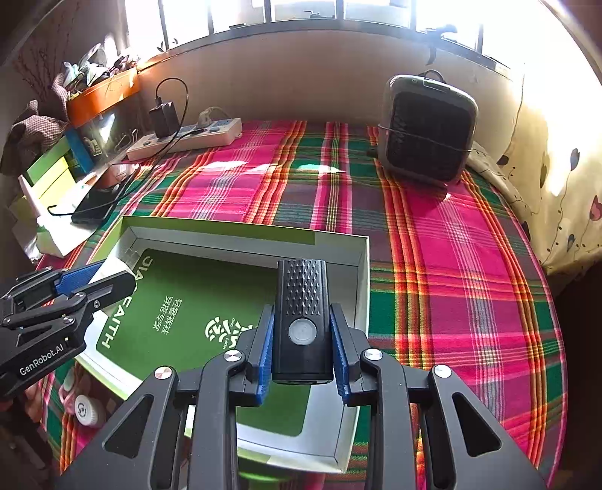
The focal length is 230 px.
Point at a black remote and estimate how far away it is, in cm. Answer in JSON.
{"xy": [301, 354], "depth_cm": 9.3}
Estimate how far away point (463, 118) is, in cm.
17.5
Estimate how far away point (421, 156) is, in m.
0.230
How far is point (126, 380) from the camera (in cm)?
12.1
